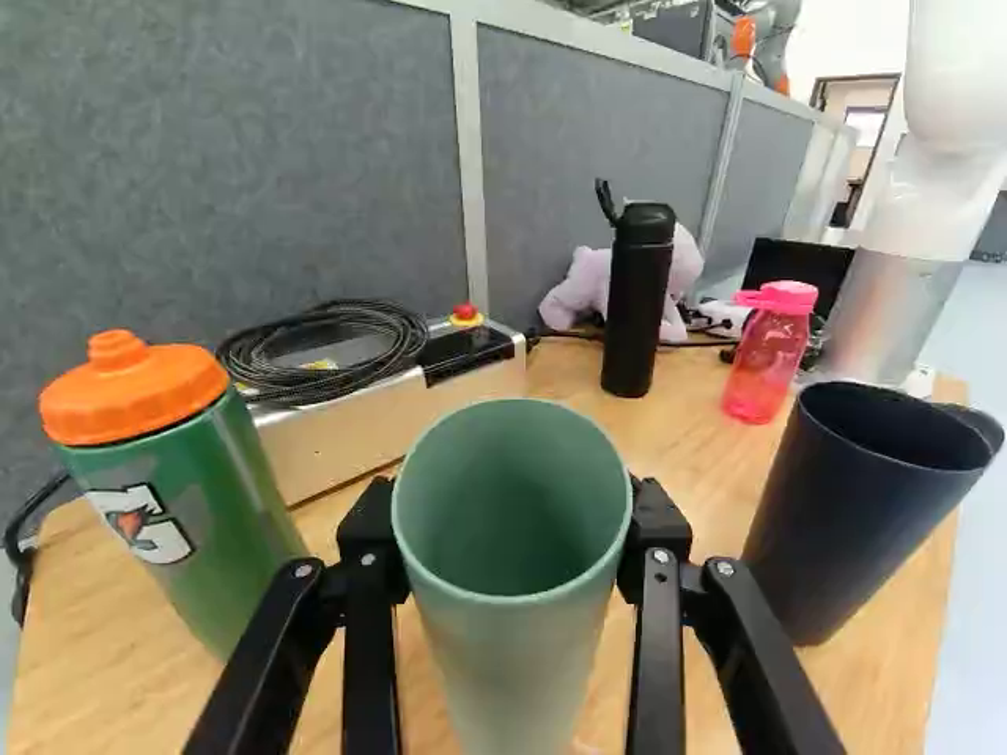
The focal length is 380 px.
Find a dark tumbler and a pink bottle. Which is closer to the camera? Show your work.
Dark tumbler: pixel (858, 504), depth: about 19.0 cm
Pink bottle: pixel (771, 354), depth: about 43.6 cm
Compare the depths: 19.0 < 43.6
Closer: dark tumbler
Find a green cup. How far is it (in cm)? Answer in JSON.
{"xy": [529, 659], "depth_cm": 11.0}
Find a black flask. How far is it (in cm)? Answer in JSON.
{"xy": [636, 301], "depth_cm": 47.4}
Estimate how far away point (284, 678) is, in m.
0.095
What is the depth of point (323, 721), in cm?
21.9
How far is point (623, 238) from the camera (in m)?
0.446
